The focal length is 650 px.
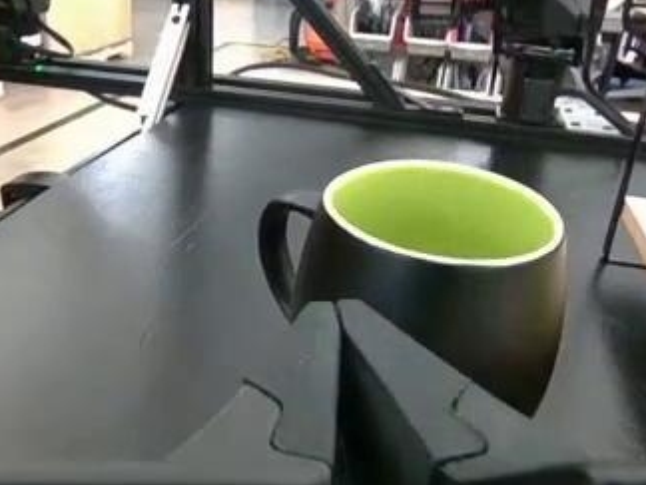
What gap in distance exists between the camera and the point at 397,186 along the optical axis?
242mm

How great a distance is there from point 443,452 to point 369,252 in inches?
5.39

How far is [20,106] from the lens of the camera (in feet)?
10.746

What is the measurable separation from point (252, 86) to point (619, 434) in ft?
1.716

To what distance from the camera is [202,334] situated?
32.9 centimetres

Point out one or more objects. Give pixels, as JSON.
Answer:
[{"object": "green mug", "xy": [445, 264]}]

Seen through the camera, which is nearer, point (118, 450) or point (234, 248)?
point (118, 450)

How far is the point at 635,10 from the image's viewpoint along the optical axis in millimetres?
441

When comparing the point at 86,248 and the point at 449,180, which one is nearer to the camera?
the point at 449,180

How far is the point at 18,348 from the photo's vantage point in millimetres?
306

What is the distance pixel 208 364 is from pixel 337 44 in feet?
1.338

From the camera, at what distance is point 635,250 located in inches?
17.39

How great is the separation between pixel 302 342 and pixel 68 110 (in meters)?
3.475

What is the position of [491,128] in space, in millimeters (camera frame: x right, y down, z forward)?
(158, -108, 629)

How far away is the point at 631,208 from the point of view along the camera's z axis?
400 millimetres

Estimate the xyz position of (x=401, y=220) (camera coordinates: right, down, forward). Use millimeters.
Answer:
(29, -8, 245)

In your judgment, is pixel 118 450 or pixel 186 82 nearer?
pixel 118 450

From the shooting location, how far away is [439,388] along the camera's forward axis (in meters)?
0.073
